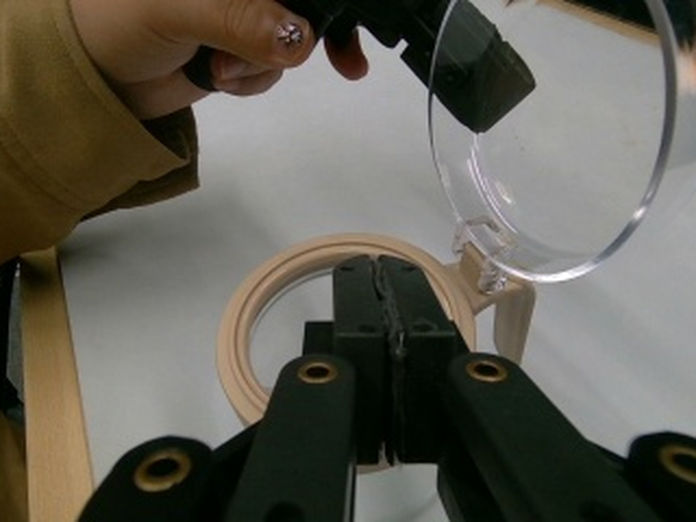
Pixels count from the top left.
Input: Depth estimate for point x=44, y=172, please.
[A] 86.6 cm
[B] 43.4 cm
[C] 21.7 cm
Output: [C]
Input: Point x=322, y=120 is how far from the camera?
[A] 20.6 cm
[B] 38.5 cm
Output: [B]
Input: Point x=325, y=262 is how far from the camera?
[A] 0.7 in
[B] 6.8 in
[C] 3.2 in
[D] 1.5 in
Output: [B]
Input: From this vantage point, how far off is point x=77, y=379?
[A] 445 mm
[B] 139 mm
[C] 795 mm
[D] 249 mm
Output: [D]
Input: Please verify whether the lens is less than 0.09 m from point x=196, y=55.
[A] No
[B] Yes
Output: [A]
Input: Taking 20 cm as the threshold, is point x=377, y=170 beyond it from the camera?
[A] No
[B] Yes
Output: [B]
